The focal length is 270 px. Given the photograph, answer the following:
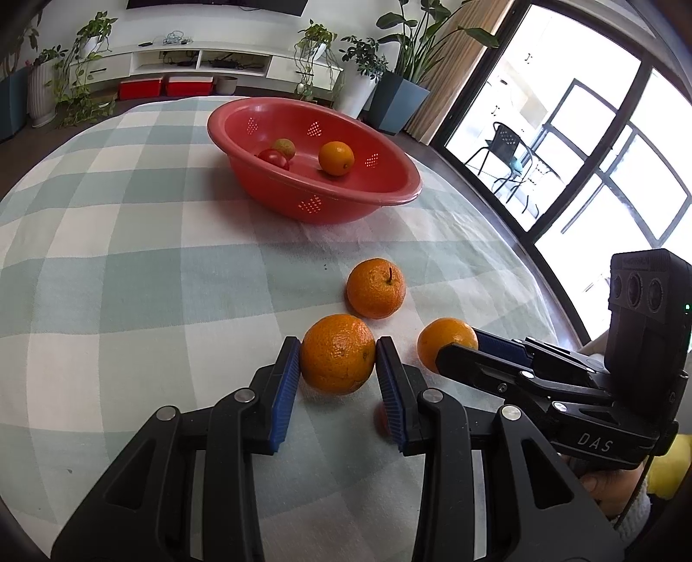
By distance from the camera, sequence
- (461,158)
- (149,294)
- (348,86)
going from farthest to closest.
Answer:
(461,158), (348,86), (149,294)

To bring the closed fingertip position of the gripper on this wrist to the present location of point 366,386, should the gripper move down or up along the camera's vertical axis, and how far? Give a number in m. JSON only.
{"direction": "down", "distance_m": 0.028}

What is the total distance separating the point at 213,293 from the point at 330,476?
0.119 m

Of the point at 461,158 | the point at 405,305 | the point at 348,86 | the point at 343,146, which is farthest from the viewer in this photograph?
the point at 461,158

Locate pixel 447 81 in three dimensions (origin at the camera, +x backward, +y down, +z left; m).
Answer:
(-1.792, -1.767, -0.997)

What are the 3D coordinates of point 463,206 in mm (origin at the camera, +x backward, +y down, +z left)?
(-385, -113, -202)

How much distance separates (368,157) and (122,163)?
0.851 ft

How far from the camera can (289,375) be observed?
9.4 centimetres

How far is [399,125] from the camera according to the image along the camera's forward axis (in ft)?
6.691

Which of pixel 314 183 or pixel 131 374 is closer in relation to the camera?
pixel 131 374

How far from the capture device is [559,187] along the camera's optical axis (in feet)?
5.703

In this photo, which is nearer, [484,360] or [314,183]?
[484,360]

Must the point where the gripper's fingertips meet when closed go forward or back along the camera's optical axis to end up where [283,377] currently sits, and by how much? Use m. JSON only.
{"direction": "back", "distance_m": 0.041}

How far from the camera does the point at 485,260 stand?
298mm

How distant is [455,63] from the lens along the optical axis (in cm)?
164.9

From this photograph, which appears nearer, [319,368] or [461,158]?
[319,368]

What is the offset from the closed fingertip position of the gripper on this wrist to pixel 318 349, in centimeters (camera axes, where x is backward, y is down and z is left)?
(2.5, -0.5, 0.8)

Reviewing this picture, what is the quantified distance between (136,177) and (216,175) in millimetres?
76

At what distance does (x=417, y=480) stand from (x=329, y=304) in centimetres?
12.4

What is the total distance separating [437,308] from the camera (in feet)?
0.681

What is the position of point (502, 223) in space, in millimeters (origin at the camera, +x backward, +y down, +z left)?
(-1928, -453, -1398)

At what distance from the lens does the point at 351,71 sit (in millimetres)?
1573

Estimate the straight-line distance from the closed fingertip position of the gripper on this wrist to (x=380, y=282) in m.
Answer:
0.051

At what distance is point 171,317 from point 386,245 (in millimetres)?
180

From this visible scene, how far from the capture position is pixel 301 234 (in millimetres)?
202

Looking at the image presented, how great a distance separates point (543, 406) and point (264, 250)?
185mm

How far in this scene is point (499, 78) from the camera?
180.9 centimetres
